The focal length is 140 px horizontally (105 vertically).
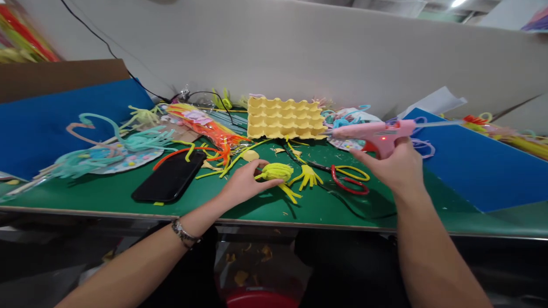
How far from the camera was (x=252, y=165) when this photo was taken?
25.4cm

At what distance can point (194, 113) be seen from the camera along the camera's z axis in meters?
0.42

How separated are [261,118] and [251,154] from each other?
0.18 metres

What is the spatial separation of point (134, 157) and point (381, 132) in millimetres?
505

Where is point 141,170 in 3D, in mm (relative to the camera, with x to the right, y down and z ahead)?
(-291, 48, 294)

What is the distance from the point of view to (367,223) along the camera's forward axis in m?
0.27

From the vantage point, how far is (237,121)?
1.757 ft

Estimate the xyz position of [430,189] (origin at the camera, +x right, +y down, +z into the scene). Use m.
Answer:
(0.419, 0.127, 0.392)

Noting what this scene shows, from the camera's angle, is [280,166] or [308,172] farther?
[308,172]

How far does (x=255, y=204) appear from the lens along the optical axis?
0.884 ft

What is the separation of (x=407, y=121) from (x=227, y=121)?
1.617 ft

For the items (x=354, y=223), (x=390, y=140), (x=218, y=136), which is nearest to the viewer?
(x=390, y=140)

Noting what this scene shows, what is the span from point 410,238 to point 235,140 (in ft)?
1.33

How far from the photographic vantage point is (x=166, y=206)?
243 mm

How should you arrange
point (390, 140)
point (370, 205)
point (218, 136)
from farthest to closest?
point (218, 136) → point (370, 205) → point (390, 140)

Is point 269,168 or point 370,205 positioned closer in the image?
point 269,168

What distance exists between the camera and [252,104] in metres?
0.47

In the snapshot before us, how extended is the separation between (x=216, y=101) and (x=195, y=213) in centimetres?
56.5

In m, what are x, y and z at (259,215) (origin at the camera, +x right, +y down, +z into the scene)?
(-0.026, 0.148, 0.251)

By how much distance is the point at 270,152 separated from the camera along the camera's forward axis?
403 millimetres

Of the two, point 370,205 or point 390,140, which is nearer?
point 390,140

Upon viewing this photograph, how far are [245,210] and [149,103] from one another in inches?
23.18

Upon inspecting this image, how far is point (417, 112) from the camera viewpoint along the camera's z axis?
502mm
